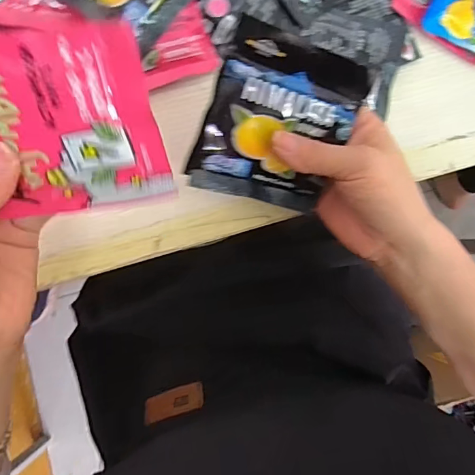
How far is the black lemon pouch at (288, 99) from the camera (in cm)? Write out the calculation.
Opposite edges: (299, 38), (231, 195)
Real size ≈ 10.8 cm
Apparent size = √((299 − 231)² + (195 − 38)²) = 171 px
Focal length ≈ 420 px
Distance from the camera = focal length × real size ÷ apparent size = 420 × 10.8 ÷ 171 = 26.5 cm
